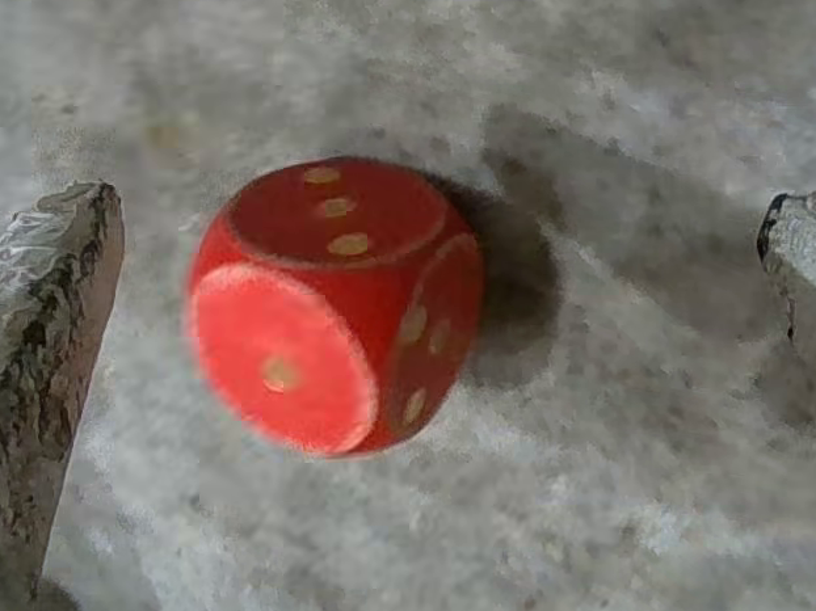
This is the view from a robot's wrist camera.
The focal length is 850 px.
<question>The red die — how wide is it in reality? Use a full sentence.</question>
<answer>To fit around the red die, the fingers should spread 6.3 centimetres.</answer>
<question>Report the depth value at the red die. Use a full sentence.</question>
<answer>From the viewpoint of this photo, the red die is 15.8 centimetres away.</answer>
